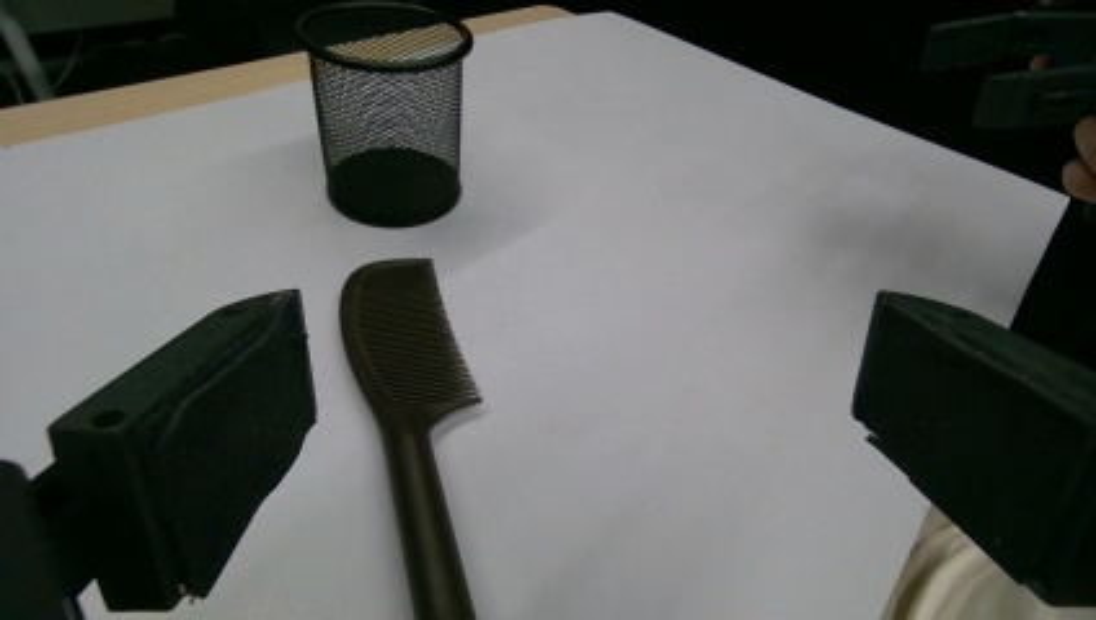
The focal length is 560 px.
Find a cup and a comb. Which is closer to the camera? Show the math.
Cup: pixel (386, 47), depth ≈ 32.6 cm
Comb: pixel (404, 357), depth ≈ 25.8 cm
Depths: 25.8 < 32.6
Closer: comb
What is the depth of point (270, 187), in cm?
34.6
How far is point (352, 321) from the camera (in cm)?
27.0
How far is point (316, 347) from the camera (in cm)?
26.4
